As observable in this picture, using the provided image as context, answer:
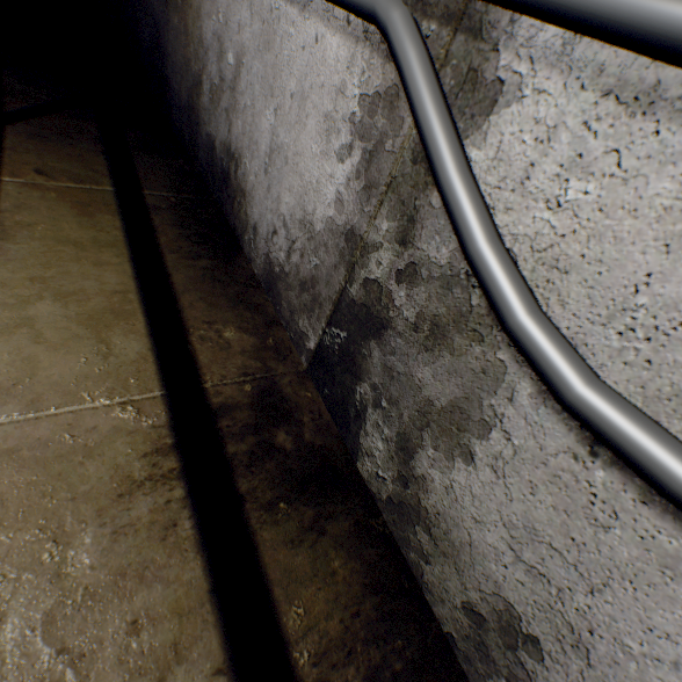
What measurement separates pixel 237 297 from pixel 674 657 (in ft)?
4.95

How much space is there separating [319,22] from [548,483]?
134 centimetres

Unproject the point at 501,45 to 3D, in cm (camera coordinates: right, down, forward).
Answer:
(28, -52, 65)

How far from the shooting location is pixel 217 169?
1.99 m

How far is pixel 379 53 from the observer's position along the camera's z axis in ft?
2.94

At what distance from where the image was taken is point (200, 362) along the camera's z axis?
127cm

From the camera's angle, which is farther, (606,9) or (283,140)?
(283,140)

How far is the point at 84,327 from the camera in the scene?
120cm

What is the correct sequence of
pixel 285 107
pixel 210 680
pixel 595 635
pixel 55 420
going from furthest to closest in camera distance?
pixel 285 107 > pixel 55 420 > pixel 210 680 > pixel 595 635

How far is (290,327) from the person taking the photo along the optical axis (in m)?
1.49

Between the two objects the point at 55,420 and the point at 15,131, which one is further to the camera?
the point at 15,131

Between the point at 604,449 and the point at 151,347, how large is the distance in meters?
1.24

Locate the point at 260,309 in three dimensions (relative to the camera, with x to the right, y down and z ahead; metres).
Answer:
(-0.34, -0.14, 1.56)

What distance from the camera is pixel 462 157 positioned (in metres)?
0.66

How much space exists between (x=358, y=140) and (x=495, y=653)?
4.20ft

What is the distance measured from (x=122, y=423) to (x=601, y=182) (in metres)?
1.20

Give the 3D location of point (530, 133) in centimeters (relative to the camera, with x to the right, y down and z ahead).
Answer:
(32, -35, 63)

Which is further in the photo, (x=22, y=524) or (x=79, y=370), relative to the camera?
(x=79, y=370)

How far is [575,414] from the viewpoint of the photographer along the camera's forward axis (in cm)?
54

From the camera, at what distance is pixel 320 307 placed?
128 centimetres

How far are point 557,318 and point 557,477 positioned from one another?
0.93 feet

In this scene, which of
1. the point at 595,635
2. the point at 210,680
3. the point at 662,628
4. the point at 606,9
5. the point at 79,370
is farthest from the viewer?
the point at 79,370

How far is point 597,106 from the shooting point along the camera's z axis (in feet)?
1.80
